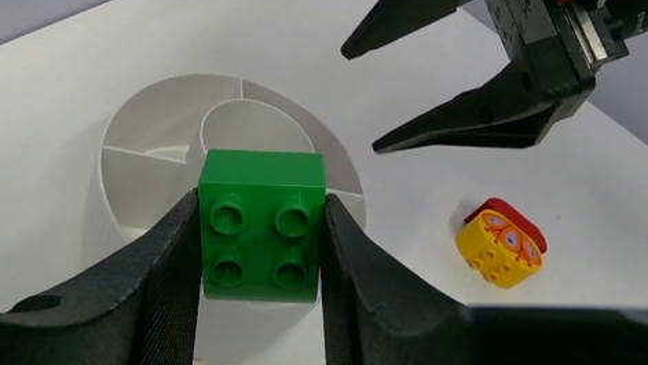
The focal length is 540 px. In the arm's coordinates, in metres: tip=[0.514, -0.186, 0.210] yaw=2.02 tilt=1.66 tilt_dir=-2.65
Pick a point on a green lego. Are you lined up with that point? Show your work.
Green lego: at (263, 199)
Spot straight below the gripper: (262, 203)
Error right in the image ≈ -0.003 m
Error up in the image ≈ -0.009 m
Image right, in the arm's axes = (cos(yaw), sin(yaw)) = (cos(2.02), sin(2.02)) = (-0.434, 0.901)
Image up, in the arm's axes = (-sin(yaw), cos(yaw)) = (-0.901, -0.434)
Move = error right × image right + error up × image up = -0.003 × (-0.434, 0.901) + (-0.009) × (-0.901, -0.434) = (0.009, 0.001) m
Target = tip + move = (0.514, -0.186) + (0.009, 0.001) = (0.523, -0.185) m
Length of the move = √(0.009² + 0.001²) = 0.009 m
Lined up (within 0.02 m)? 0.009 < 0.02, so yes
